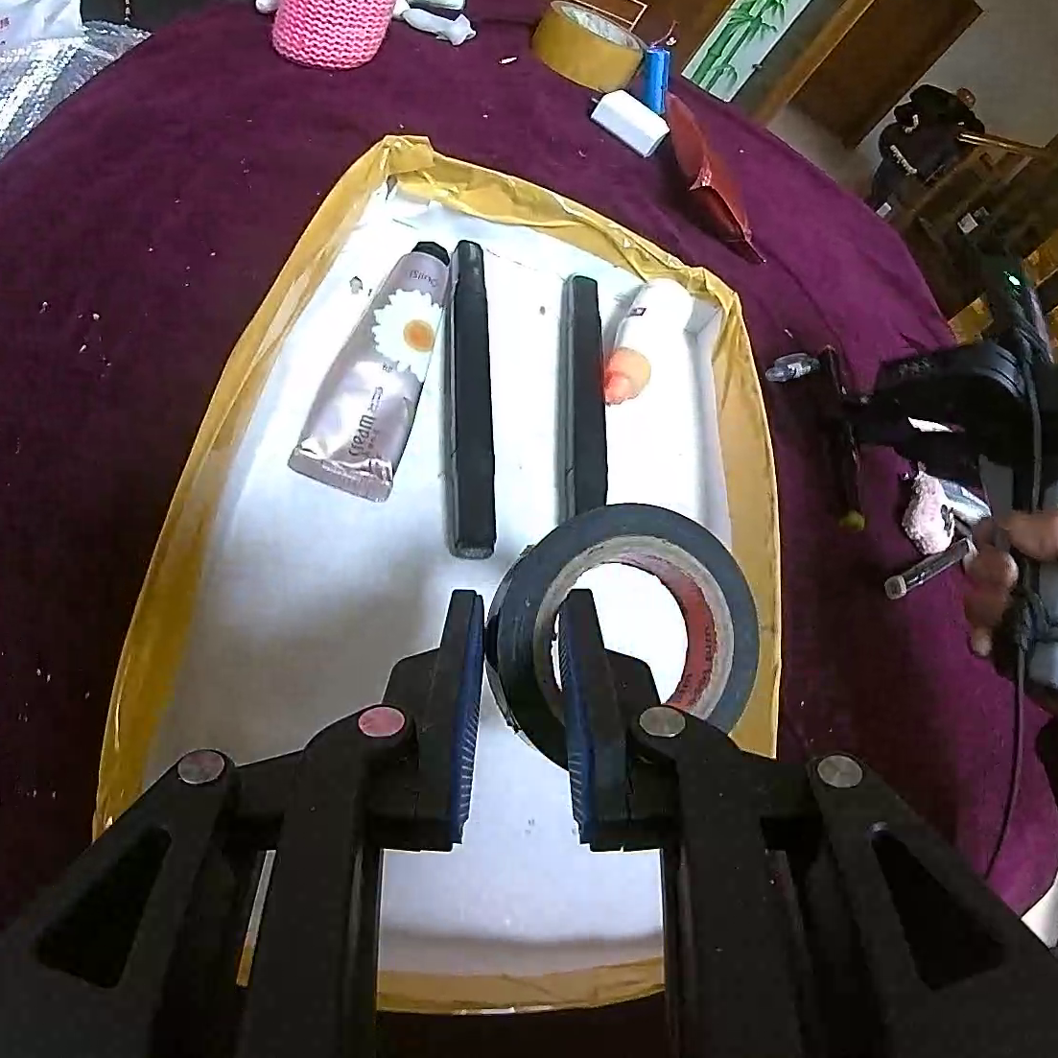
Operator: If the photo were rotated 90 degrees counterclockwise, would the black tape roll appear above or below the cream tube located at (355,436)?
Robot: Above
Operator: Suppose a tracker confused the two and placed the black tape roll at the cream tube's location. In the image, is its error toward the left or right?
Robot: Left
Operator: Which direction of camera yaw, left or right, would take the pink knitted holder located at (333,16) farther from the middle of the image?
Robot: Right
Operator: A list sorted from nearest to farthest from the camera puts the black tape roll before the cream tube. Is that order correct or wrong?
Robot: Correct
